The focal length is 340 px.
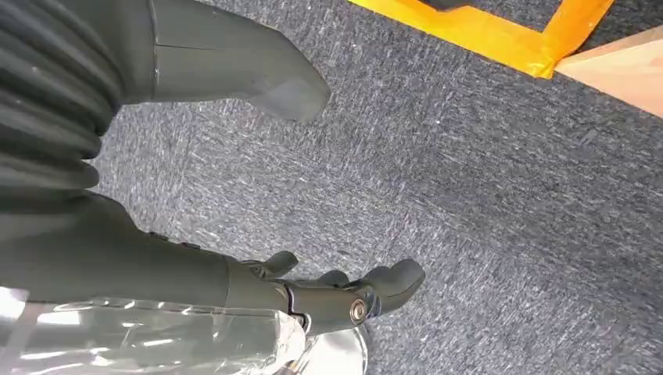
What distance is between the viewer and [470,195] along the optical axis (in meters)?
0.633

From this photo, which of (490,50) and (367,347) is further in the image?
(367,347)

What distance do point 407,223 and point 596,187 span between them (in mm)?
325

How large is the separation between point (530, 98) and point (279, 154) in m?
0.481

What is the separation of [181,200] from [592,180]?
0.863 meters

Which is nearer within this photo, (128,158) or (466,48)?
(466,48)

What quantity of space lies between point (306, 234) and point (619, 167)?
1.921ft

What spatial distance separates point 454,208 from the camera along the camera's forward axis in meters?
0.649

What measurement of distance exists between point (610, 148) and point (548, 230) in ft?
0.538

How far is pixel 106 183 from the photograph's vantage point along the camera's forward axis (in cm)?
91.5

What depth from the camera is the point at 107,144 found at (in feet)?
2.869

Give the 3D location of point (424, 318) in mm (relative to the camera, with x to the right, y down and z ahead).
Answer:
(201, 279, 730)

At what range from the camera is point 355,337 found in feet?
2.567

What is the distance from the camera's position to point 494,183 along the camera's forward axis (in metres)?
0.613

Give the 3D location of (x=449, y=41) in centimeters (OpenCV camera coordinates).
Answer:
(20.1, -25.3, 57.4)

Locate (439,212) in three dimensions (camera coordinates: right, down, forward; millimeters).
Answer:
(210, 45, 660)

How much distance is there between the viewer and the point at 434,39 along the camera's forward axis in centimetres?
58.0

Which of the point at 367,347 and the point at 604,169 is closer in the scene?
the point at 604,169

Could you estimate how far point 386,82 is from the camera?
62.3 centimetres

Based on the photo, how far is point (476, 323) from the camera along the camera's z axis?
0.696m

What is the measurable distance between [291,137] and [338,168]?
118mm
